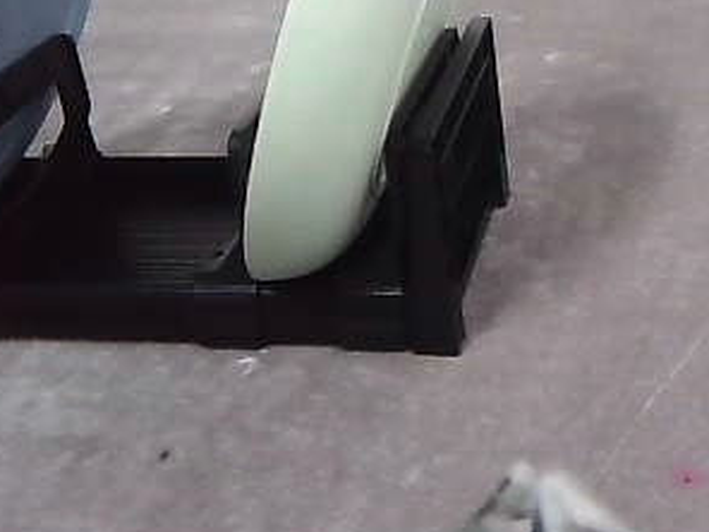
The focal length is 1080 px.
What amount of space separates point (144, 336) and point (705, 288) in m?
0.20

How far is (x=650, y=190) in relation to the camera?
449 mm

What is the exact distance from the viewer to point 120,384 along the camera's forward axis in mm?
389

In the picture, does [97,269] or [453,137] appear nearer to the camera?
[453,137]

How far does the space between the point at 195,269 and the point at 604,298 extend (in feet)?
0.53

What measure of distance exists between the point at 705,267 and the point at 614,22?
10.91 inches

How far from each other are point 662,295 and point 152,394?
181 millimetres

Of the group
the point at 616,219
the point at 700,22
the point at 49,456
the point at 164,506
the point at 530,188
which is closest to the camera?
the point at 164,506

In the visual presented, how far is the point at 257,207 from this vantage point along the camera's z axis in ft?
1.07

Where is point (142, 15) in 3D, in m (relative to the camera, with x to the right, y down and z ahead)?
(-0.136, -0.164, 0.749)

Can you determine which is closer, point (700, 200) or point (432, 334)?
point (432, 334)

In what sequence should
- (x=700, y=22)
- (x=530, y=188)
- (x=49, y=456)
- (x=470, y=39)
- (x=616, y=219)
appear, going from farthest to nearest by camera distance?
1. (x=700, y=22)
2. (x=530, y=188)
3. (x=616, y=219)
4. (x=470, y=39)
5. (x=49, y=456)

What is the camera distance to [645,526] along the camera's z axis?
11.29 inches

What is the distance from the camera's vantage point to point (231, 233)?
463 mm

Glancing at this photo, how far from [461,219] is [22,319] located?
163 millimetres

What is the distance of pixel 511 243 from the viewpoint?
430mm

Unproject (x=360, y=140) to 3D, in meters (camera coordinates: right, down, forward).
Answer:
(0.002, -0.036, 0.315)

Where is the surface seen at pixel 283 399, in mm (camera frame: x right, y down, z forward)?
(-23, 44, 366)

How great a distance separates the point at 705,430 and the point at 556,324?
76 mm

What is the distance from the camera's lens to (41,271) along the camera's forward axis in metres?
0.45

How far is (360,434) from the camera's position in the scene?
34.3 cm

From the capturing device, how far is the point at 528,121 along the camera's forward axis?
20.79 inches

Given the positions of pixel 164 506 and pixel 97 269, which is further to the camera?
pixel 97 269
